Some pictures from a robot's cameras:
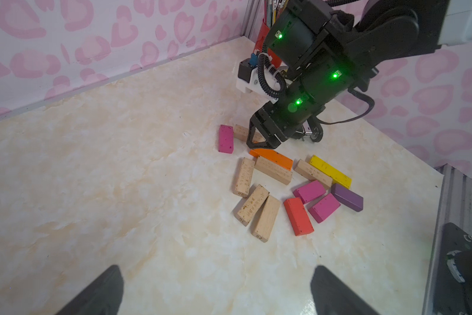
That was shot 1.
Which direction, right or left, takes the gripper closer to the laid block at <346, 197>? right
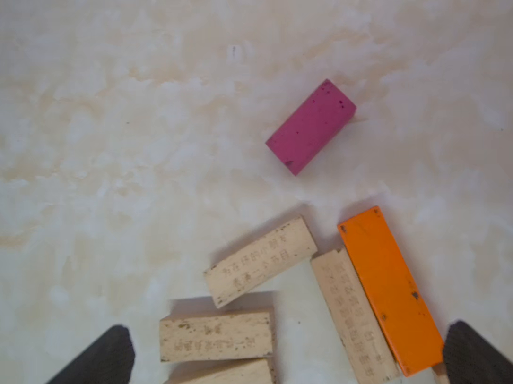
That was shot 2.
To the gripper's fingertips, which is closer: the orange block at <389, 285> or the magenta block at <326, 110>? orange block
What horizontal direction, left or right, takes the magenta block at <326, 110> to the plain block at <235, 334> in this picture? left
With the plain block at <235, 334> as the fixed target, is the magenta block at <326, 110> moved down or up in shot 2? down
